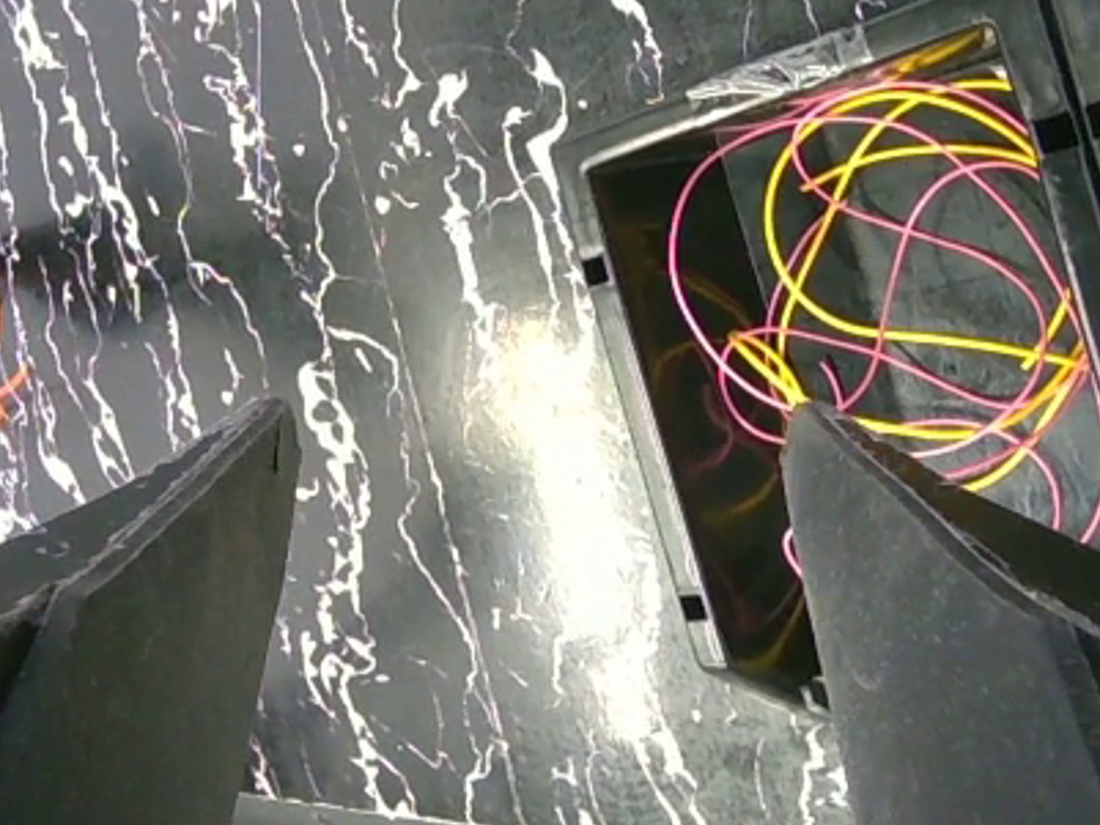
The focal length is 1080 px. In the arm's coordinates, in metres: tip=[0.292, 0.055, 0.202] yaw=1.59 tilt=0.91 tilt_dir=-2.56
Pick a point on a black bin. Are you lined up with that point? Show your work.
Black bin: pixel (621, 327)
Spot straight below the gripper: (921, 269)
Offset right in the picture ≈ -0.053 m
Offset up in the picture ≈ -0.011 m
Picture right, in the arm's axes = (cos(yaw), sin(yaw)) = (cos(1.59), sin(1.59)) = (-0.019, 1.000)
Picture up, in the arm's axes = (-sin(yaw), cos(yaw)) = (-1.000, -0.019)
Move = offset right × picture right + offset up × picture up = -0.053 × (-0.019, 1.000) + (-0.011) × (-1.000, -0.019) = (0.012, -0.053) m
New position = tip + move = (0.292, 0.055) + (0.012, -0.053) = (0.304, 0.002) m
Length of the move = √(0.012² + (-0.053)²) = 0.054 m
Lined up (within 0.02 m)? 0.054 ≥ 0.02, so no
